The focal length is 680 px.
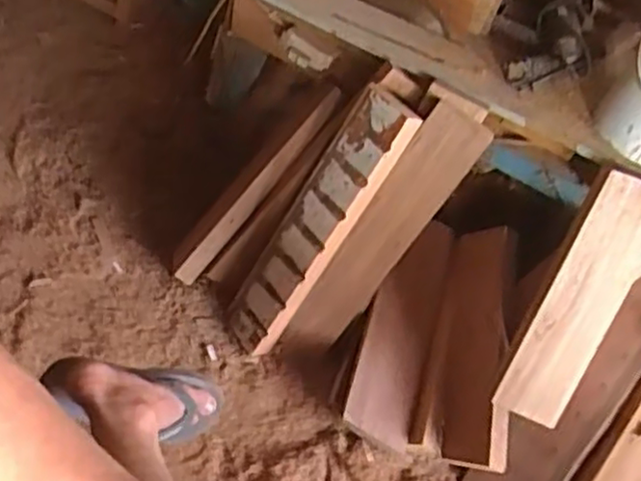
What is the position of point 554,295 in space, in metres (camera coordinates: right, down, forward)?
(0.365, 0.082, 1.181)

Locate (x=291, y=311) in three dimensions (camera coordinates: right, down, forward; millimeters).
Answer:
(-65, 137, 1364)

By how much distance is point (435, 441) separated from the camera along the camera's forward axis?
1356 mm

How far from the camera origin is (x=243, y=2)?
4.483 feet

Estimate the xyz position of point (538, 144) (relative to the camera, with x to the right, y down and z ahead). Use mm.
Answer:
(398, -187, 1337)

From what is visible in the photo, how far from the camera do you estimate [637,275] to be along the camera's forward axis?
3.889 ft

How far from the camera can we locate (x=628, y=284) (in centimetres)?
118.9

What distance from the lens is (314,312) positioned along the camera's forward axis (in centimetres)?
138.4

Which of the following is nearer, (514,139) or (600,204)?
(600,204)

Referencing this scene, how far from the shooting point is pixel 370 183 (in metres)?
1.200

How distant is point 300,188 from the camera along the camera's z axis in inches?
51.44

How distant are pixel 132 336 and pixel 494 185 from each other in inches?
30.69

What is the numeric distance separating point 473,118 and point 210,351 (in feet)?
2.243

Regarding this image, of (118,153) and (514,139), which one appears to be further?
(118,153)

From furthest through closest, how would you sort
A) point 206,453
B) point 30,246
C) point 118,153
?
point 118,153
point 30,246
point 206,453

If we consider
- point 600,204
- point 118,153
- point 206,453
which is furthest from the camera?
point 118,153

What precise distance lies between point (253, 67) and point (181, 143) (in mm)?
338

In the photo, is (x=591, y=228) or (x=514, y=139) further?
(x=514, y=139)

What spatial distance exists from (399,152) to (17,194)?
884mm

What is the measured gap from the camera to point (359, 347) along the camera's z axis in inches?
54.46

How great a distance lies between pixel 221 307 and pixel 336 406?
303mm

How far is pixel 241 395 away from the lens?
1354mm

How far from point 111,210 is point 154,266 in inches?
7.82
